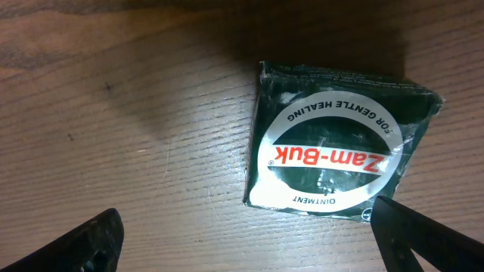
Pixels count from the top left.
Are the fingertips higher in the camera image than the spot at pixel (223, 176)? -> no
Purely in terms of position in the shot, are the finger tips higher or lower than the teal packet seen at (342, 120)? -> lower
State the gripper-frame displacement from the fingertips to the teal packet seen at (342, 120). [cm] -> right 3.8; up 3.8; forward 1.3
